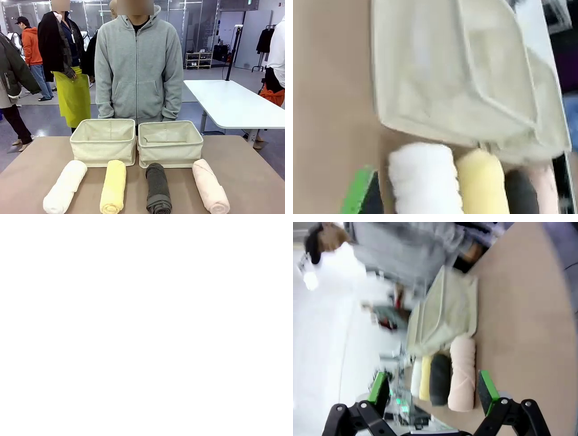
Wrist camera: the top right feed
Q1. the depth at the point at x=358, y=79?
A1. 46.0 centimetres

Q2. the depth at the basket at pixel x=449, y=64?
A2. 43.5 centimetres

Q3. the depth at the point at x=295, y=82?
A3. 36.9 centimetres

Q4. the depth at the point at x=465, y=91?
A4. 43.0 centimetres

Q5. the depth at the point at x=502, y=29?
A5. 70.7 centimetres

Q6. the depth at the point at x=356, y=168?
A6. 41.8 centimetres

